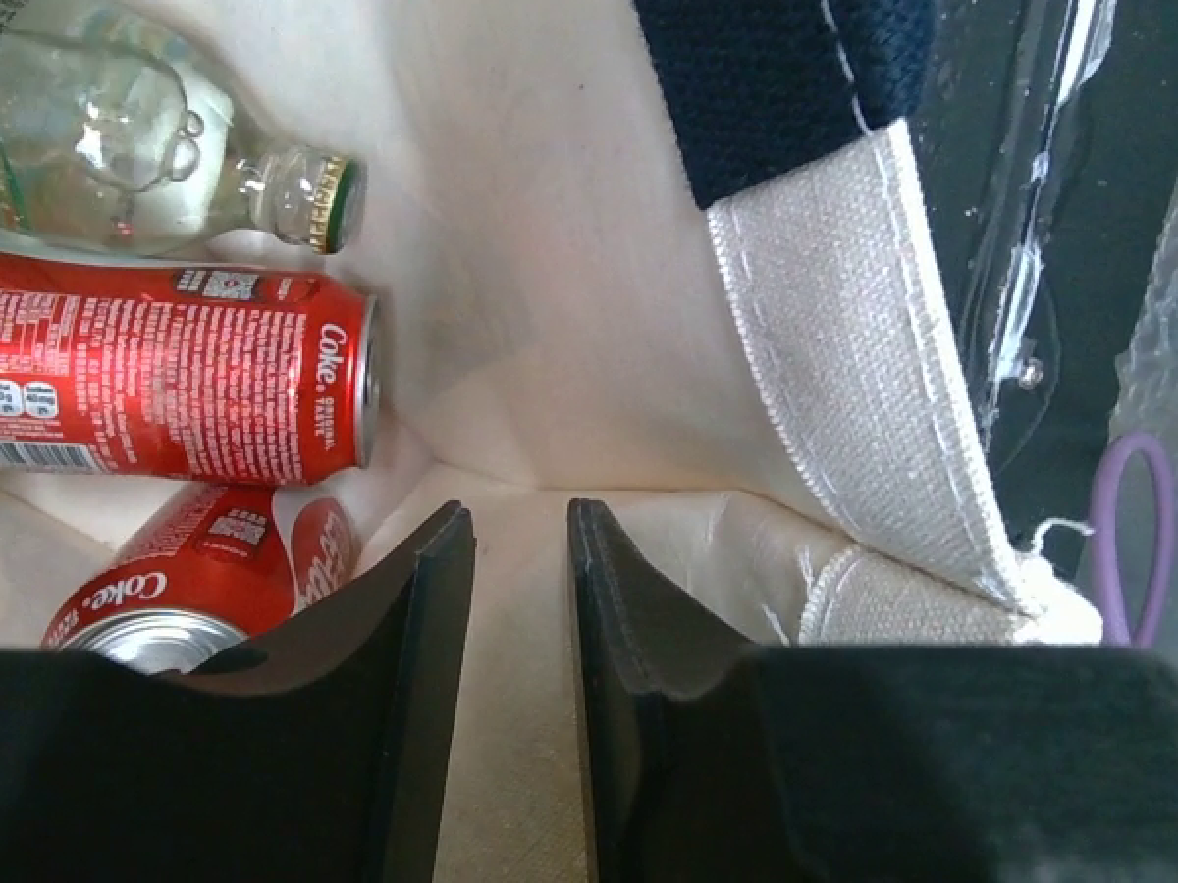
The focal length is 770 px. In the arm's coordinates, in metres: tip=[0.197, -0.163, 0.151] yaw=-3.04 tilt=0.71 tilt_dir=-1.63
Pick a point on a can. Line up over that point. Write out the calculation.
Can: at (224, 373)
Spot straight below the gripper: (488, 429)
Offset right in the picture ≈ -0.071 m
Offset up in the picture ≈ 0.022 m
Picture right, in the arm's axes = (cos(yaw), sin(yaw)) = (cos(-3.04), sin(-3.04)) = (-0.995, -0.101)
Picture up, in the arm's axes = (-sin(yaw), cos(yaw)) = (0.101, -0.995)
Move = offset right * picture right + offset up * picture up = -0.071 * (-0.995, -0.101) + 0.022 * (0.101, -0.995) = (0.073, -0.015) m
New position = tip + move = (0.197, -0.163) + (0.073, -0.015) = (0.270, -0.178) m
Length of the move = sqrt(0.073^2 + (-0.015)^2) = 0.075 m
Lined up to begin with (within 0.02 m)? 0.075 >= 0.02, so no
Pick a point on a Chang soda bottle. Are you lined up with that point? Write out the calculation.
Chang soda bottle: at (81, 126)
Spot straight below the gripper: (488, 429)
Offset right in the picture ≈ -0.103 m
Offset up in the picture ≈ 0.085 m
Picture right, in the arm's axes = (cos(yaw), sin(yaw)) = (cos(-3.04), sin(-3.04)) = (-0.995, -0.101)
Picture up, in the arm's axes = (-sin(yaw), cos(yaw)) = (0.101, -0.995)
Move = offset right * picture right + offset up * picture up = -0.103 * (-0.995, -0.101) + 0.085 * (0.101, -0.995) = (0.111, -0.074) m
New position = tip + move = (0.197, -0.163) + (0.111, -0.074) = (0.308, -0.237) m
Length of the move = sqrt(0.111^2 + (-0.074)^2) = 0.133 m
Lined up (within 0.02 m)? 0.133 >= 0.02, so no
